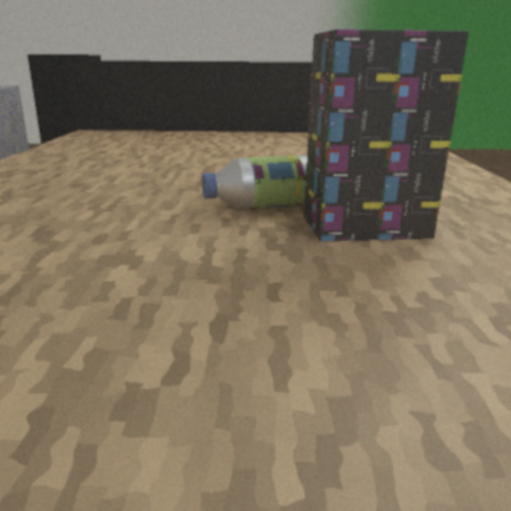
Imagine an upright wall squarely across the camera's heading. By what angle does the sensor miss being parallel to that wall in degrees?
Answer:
23
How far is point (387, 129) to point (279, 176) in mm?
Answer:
145
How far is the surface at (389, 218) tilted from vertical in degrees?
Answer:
0
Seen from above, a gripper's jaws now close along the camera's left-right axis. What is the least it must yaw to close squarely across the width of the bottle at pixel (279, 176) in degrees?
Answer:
72
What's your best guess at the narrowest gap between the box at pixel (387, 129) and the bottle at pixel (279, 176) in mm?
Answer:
22
